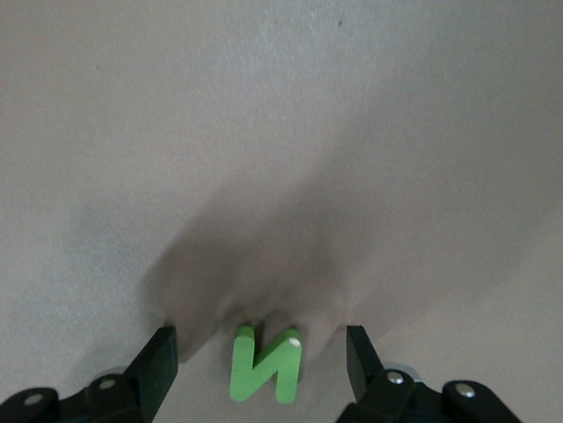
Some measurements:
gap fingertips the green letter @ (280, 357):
2 cm
